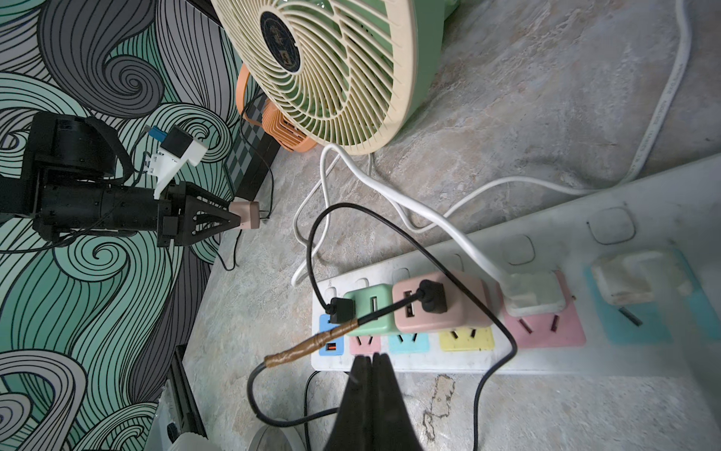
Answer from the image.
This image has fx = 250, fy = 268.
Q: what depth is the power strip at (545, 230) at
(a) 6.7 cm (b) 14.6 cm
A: b
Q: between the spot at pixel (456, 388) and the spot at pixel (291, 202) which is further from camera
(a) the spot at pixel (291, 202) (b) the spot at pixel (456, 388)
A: a
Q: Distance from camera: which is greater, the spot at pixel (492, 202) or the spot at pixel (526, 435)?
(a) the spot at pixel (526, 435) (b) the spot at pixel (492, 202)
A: b
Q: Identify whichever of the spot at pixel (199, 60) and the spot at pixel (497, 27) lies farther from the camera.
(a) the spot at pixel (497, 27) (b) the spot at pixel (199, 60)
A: b
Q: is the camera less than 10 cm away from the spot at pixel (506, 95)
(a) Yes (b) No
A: b
